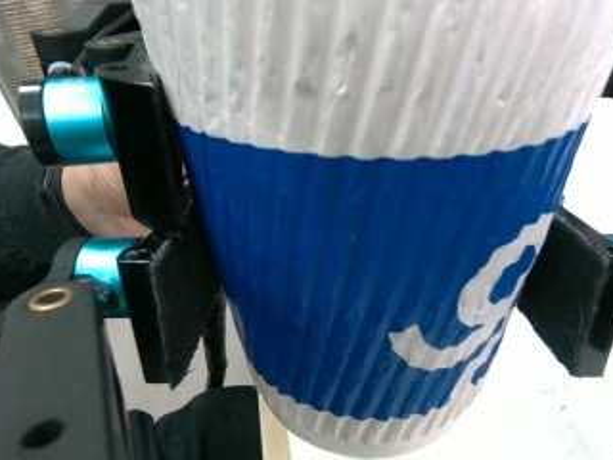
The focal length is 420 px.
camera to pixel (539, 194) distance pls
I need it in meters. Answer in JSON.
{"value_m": 0.061}

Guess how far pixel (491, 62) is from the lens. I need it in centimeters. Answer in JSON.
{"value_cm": 4.6}

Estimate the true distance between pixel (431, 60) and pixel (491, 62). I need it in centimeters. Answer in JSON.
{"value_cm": 0.7}

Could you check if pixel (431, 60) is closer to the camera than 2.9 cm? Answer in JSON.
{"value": false}

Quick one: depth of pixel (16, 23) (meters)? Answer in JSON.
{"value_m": 1.818}

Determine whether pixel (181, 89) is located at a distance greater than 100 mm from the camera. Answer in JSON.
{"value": false}

